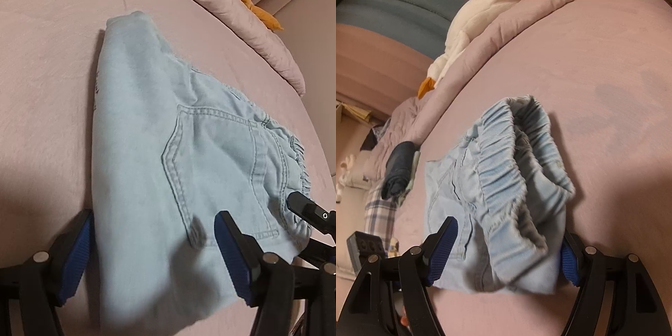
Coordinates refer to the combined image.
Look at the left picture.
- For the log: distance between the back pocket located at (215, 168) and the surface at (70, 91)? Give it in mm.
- 109 millimetres
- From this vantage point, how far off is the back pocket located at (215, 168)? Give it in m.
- 0.150 metres
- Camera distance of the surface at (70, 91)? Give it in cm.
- 11.9 centimetres
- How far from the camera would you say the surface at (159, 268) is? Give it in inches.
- 3.8 inches
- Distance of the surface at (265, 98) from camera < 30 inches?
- yes
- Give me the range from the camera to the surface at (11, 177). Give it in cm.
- 8.2 centimetres
